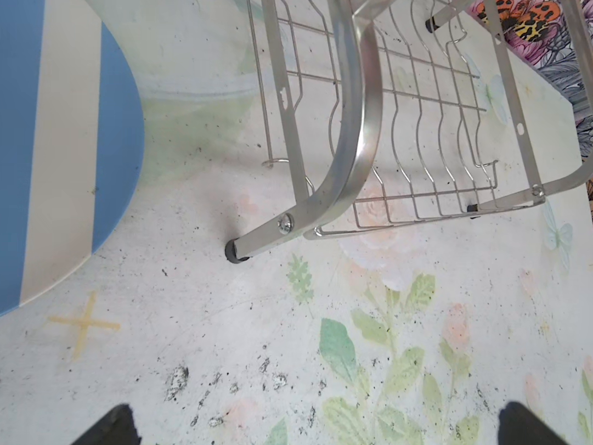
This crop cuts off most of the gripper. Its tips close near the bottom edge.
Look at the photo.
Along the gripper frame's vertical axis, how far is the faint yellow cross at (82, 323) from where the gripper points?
4.8 cm down
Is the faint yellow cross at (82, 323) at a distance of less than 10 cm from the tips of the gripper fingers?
No
